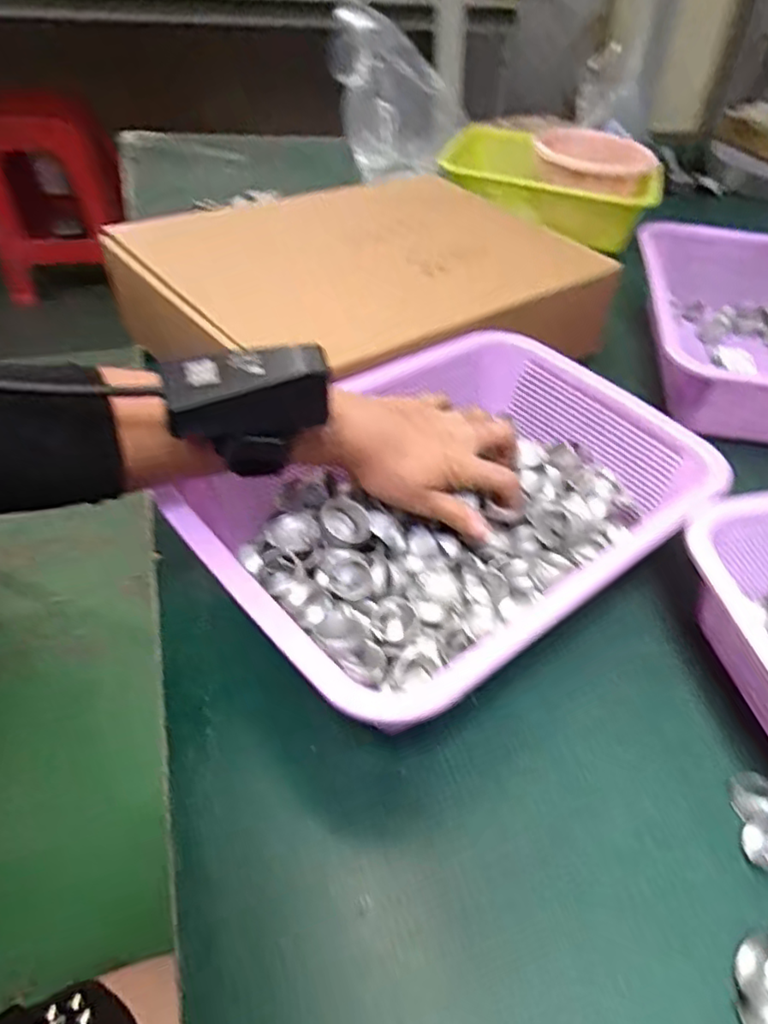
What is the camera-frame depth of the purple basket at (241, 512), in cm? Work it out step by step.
Edges: (264, 637), (601, 375)
Actual size parallel to the image plane: about 26.8 cm
Size in the image = sqrt((601 - 264)^2 + (637 - 375)^2) = 427 px
Focal length: about 640 px
Depth = focal length * actual size / size in the image = 640 * 26.8 / 427 = 40.2 cm
